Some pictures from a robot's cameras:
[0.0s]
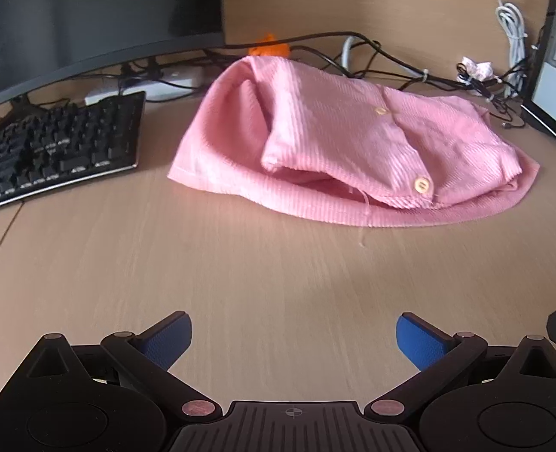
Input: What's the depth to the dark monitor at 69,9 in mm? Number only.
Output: 260
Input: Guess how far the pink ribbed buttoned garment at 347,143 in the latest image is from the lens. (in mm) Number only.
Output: 250
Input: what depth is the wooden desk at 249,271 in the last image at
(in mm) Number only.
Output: 214
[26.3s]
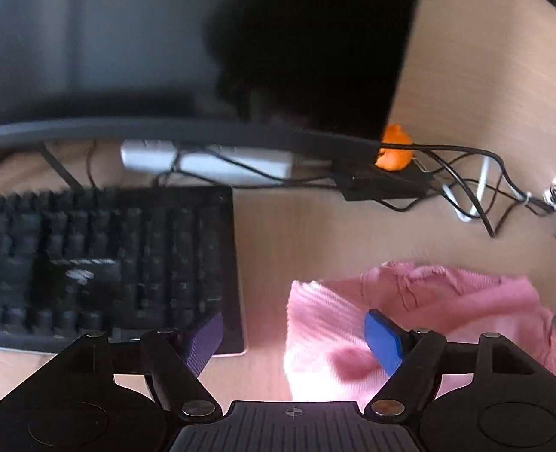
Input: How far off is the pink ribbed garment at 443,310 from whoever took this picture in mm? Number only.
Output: 238
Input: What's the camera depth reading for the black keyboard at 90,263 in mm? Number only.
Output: 202
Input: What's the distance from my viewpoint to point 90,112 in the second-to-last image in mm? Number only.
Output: 308
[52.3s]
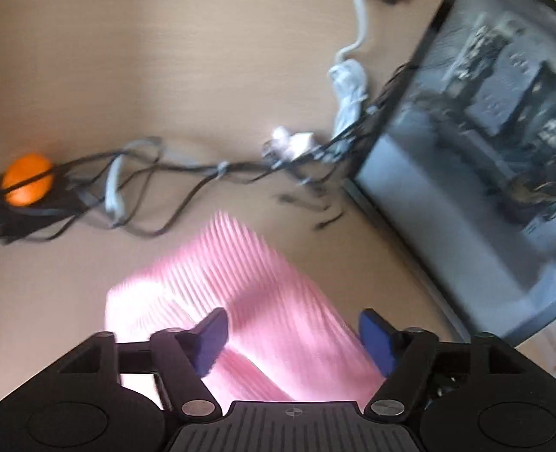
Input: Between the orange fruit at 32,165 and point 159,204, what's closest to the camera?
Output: orange fruit at 32,165
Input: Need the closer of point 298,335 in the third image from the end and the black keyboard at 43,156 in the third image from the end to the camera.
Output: point 298,335 in the third image from the end
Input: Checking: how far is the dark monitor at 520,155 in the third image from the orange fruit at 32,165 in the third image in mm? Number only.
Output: 555
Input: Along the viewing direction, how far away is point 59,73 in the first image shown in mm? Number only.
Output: 310
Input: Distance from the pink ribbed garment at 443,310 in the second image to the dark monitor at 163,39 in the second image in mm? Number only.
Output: 292
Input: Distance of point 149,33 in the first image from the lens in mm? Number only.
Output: 303
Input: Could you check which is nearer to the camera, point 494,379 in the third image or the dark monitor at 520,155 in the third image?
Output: point 494,379 in the third image
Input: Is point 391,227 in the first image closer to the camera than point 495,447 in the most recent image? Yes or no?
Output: No.
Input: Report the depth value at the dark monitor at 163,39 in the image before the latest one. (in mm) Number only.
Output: 172
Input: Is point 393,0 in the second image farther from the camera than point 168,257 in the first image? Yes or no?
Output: No.
